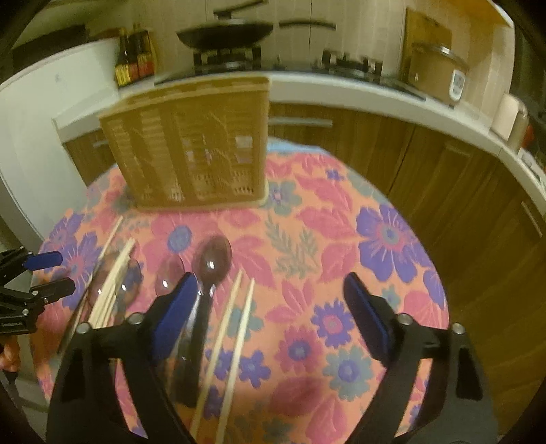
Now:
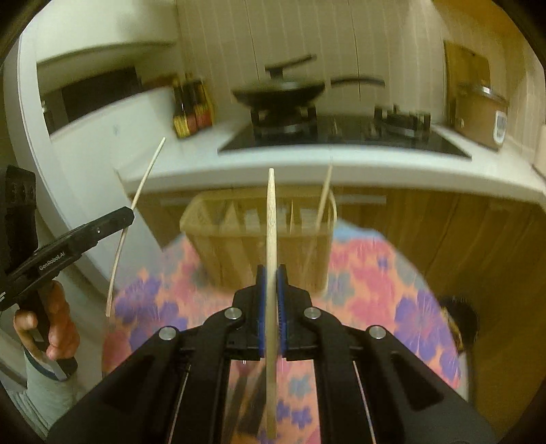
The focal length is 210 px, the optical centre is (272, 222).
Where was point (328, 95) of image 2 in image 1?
[276, 41]
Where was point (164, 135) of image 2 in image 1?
[104, 85]
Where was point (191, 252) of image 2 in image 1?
[116, 180]
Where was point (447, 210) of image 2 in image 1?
[400, 144]
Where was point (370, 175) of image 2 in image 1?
[314, 94]
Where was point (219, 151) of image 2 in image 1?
[156, 83]
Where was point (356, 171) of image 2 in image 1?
[299, 89]
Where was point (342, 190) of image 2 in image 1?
[283, 109]
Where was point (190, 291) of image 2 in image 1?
[111, 218]
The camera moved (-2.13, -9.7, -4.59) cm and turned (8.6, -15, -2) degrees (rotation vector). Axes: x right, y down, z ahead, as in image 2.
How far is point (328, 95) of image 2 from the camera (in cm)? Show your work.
Same point in image 1: (276, 41)
Lens distortion: too large to triangulate
Depth ≈ 79.5 cm
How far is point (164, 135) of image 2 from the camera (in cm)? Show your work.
Same point in image 1: (104, 85)
Lens distortion: too large to triangulate
Depth ≈ 74.8 cm
